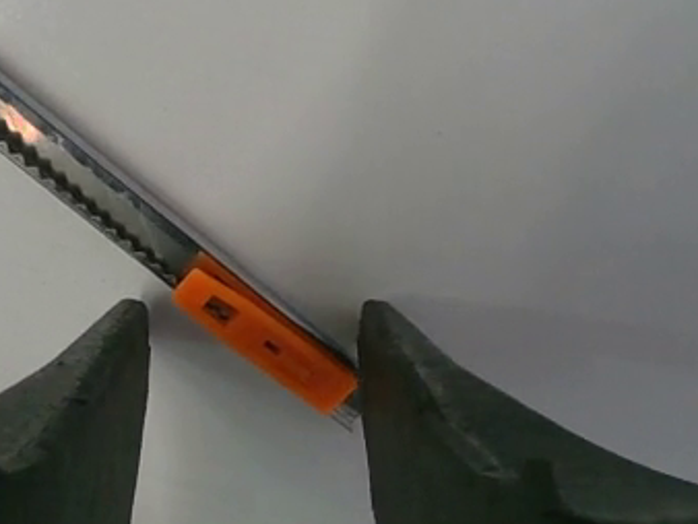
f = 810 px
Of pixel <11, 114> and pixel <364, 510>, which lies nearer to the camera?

pixel <11, 114>

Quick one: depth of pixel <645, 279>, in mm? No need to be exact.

155

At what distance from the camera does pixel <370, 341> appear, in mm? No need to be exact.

133

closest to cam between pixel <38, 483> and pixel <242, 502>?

pixel <38, 483>

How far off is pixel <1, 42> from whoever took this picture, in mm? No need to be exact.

128

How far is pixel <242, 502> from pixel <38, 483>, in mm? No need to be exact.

105

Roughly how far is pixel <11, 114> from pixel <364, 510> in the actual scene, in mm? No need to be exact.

106

